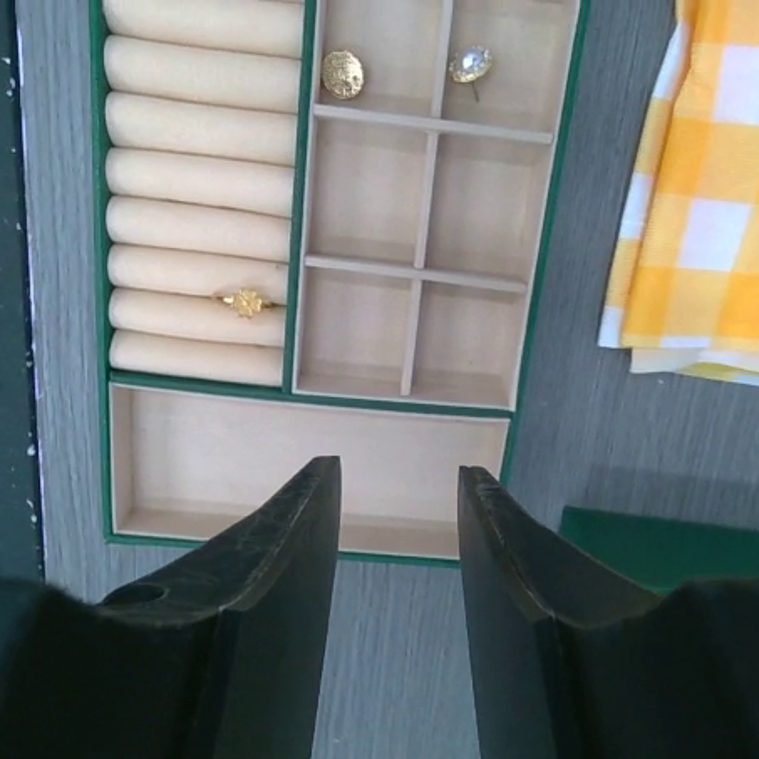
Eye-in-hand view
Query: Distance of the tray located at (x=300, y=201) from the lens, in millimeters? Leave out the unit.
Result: 220
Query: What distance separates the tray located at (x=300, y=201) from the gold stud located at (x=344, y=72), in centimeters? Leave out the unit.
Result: 4
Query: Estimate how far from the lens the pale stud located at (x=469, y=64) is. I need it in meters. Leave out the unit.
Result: 0.22
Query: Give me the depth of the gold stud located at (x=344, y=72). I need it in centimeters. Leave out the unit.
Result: 21
